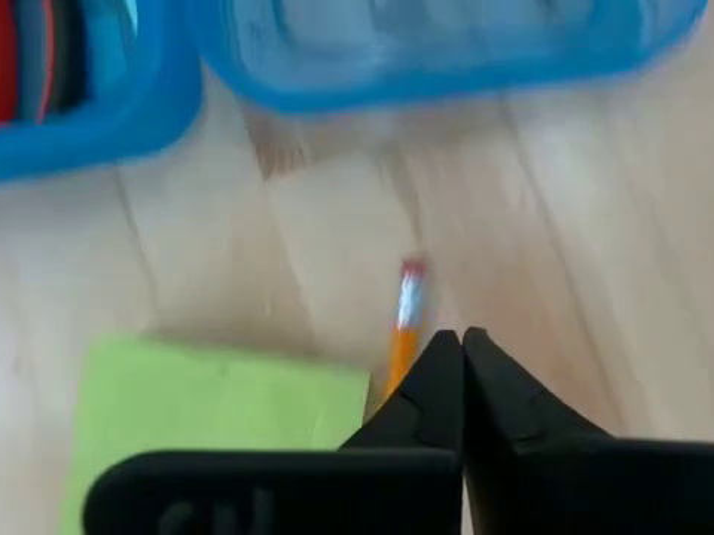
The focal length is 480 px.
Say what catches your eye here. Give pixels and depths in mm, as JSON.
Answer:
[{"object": "orange pencil", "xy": [405, 321], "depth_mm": 146}]

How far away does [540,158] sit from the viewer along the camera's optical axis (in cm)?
14.4

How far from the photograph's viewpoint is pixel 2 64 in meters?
0.16

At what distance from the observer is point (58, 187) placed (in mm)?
166

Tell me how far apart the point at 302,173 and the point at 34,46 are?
96 millimetres

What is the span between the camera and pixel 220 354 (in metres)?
0.15

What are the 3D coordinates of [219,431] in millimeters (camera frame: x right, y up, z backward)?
(-39, -47, -142)

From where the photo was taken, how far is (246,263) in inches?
6.10

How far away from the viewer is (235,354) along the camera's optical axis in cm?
14.9

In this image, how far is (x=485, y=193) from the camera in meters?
0.14

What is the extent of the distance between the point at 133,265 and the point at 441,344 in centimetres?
11.0

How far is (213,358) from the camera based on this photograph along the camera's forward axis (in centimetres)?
14.6

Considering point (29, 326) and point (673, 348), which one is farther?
point (29, 326)

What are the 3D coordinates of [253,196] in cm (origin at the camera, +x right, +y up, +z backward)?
(-3.2, 2.2, -15.6)

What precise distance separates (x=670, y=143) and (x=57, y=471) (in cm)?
21.5

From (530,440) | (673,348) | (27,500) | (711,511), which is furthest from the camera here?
(27,500)

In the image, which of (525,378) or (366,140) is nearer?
(525,378)

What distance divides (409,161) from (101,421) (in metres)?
0.12
